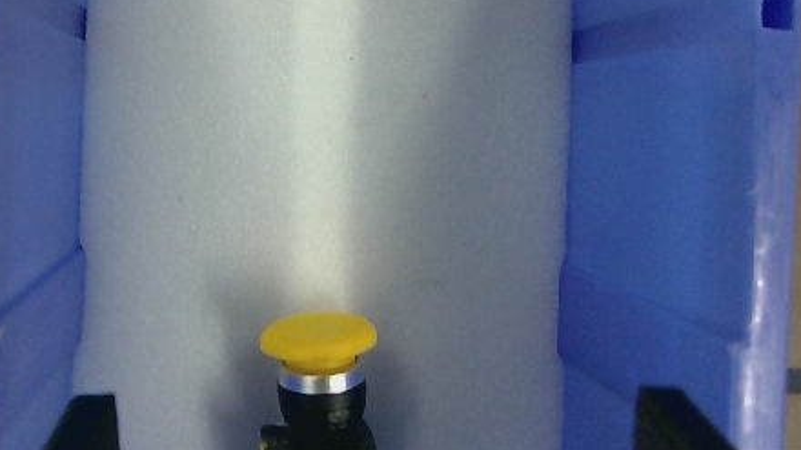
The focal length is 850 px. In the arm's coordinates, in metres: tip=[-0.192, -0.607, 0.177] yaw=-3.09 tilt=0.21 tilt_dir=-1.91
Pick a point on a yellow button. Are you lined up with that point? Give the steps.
Yellow button: at (315, 343)
Where the gripper would land: (312, 302)
Offset right in the image ≈ -0.001 m
Offset up in the image ≈ -0.009 m
Image right, in the arm's axes = (cos(yaw), sin(yaw)) = (cos(-3.09), sin(-3.09)) = (-0.999, -0.052)
Image up, in the arm's axes = (-sin(yaw), cos(yaw)) = (0.052, -0.999)
Move = offset right × image right + offset up × image up = -0.001 × (-0.999, -0.052) + (-0.009) × (0.052, -0.999) = (0.001, 0.009) m
Target = tip + move = (-0.192, -0.607) + (0.001, 0.009) = (-0.191, -0.598) m
Distance to move = √(0.001² + 0.009²) = 0.009 m
Lined up (within 0.02 m)? 0.009 < 0.02, so yes
